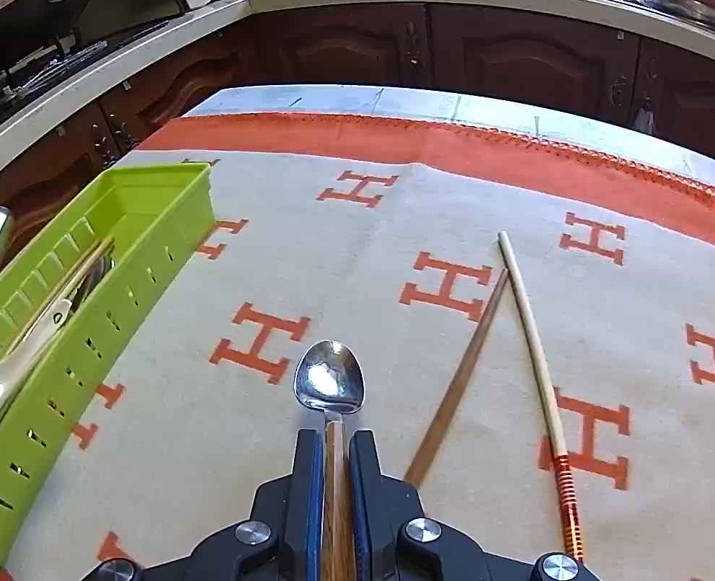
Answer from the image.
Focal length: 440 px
Question: What distance is the wooden-handled spoon at pixel <331, 380> from the camera at?
a. 0.175 m
b. 0.060 m
c. 0.103 m
d. 0.035 m
Answer: a

Question: Is the spot at pixel <448, 440> in front of the spot at pixel <683, 145>, as seen from the camera?
a. Yes
b. No
Answer: a

Question: How much is the distance from the wooden-handled spoon at pixel <331, 380> to the spot at pixel <149, 521>?
a. 0.068 m
b. 0.109 m
Answer: b

Question: Give the depth of the spot at pixel <583, 388> relative to the camera.
a. 0.195 m
b. 0.287 m
c. 0.133 m
d. 0.420 m
Answer: a

Question: From the camera, how far is the spot at pixel <548, 282>?
a. 0.167 m
b. 0.113 m
c. 0.247 m
Answer: c

Question: Tell me how far into the scene the spot at pixel <630, 523> sits, measured from the camera.
a. 0.055 m
b. 0.033 m
c. 0.145 m
d. 0.089 m
Answer: c

Question: Can you tell me which is farther away, the spot at pixel <149, 521> or the spot at pixel <44, 128>?
a. the spot at pixel <149, 521>
b. the spot at pixel <44, 128>
Answer: b

Question: From the spot at pixel <548, 282>, how far is the spot at pixel <630, 523>?
a. 0.411 m
b. 0.086 m
c. 0.145 m
d. 0.244 m
Answer: c

